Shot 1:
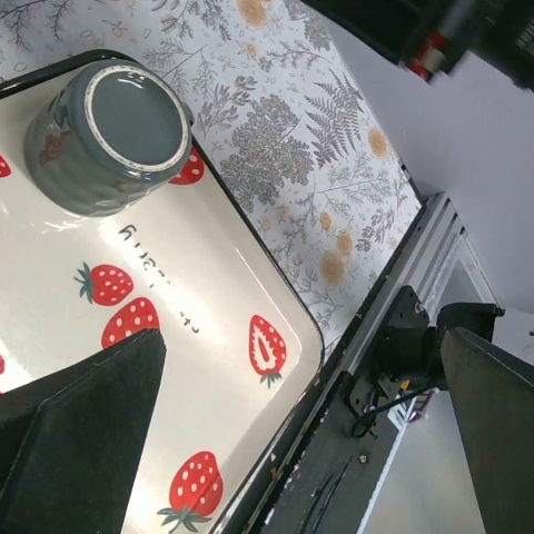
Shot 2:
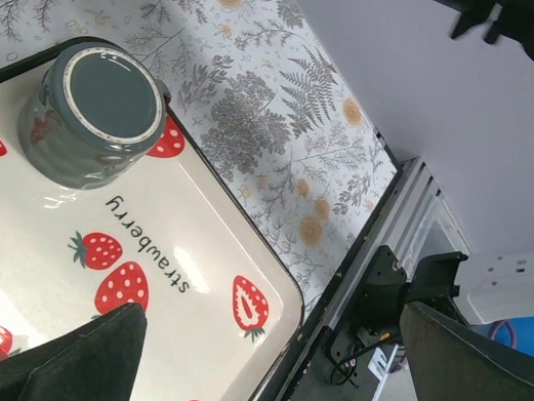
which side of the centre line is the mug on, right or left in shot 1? Left
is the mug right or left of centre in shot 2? Left
